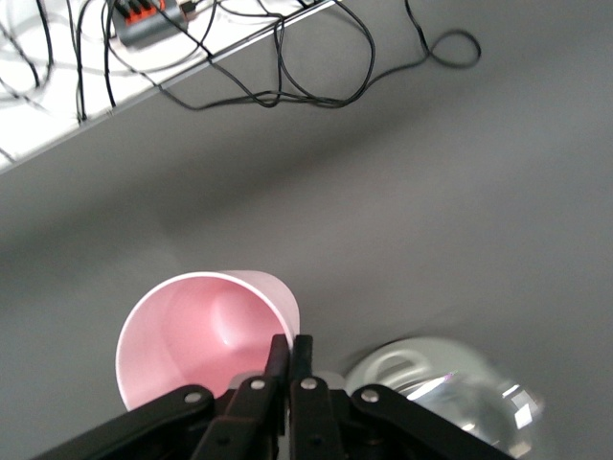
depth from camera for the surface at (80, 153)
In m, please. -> 0.530
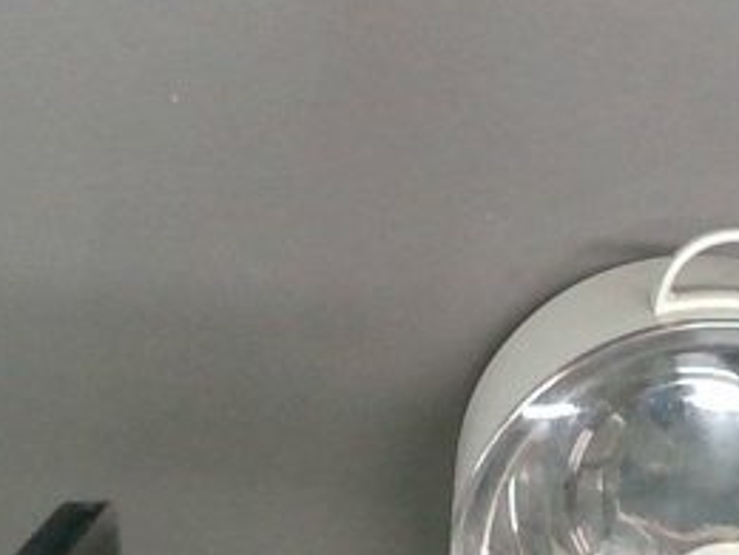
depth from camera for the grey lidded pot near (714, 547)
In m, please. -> 0.446
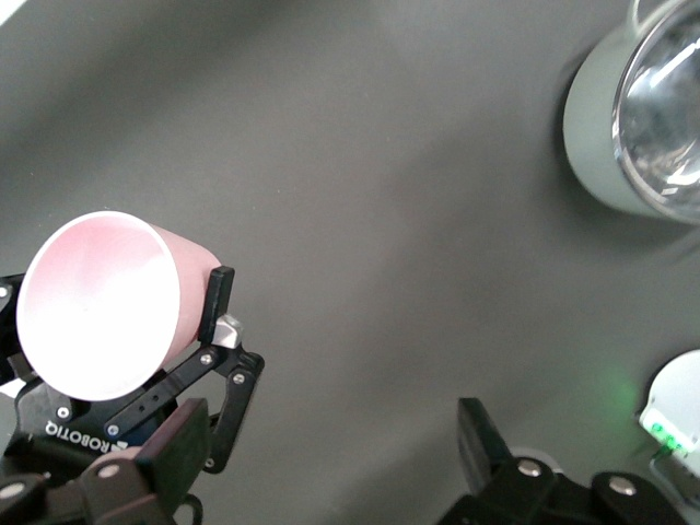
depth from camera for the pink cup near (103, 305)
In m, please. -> 0.214
